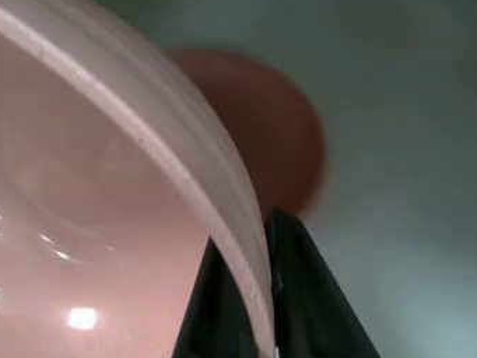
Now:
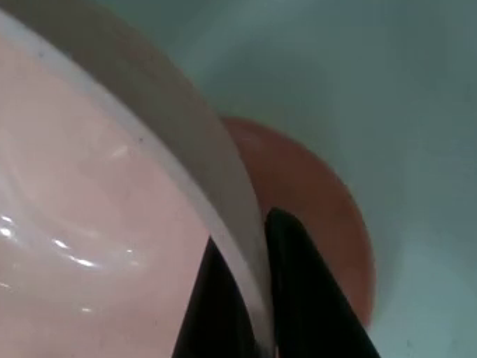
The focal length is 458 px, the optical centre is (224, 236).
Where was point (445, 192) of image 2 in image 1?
[377, 87]
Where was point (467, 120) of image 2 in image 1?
[391, 42]
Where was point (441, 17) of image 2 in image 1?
out of view
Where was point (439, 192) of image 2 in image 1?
[373, 88]
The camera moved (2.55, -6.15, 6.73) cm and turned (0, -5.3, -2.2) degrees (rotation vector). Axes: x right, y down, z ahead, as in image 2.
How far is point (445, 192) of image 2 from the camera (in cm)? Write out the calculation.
In image 1: (377, 87)
Lens distortion: small
Corrected for the turn = (377, 87) rotated by (0, 5.3, 2.2) degrees = (432, 89)
Disparity in y = 89 - 192 = -103 px
Pixels from centre = 89 - 236 = -147 px
Depth = (focal length * move down - pixels from centre * move ahead) / disparity = (458 * (-6.15) - (-147) * 6.73) / (-103) = (-2816.7 - (-989.31)) / (-103) = -1827.39 / (-103) = 17.7 cm
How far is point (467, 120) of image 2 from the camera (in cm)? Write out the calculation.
In image 1: (391, 42)
Lens distortion: small
Corrected for the turn = (391, 42) rotated by (0, 5.3, 2.2) degrees = (449, 42)
Disparity in y = 42 - 120 = -78 px
Pixels from centre = 42 - 236 = -194 px
Depth = (focal length * move down - pixels from centre * move ahead) / disparity = (458 * (-6.15) - (-194) * 6.73) / (-78) = (-2816.7 - (-1305.62)) / (-78) = -1511.08 / (-78) = 19.4 cm
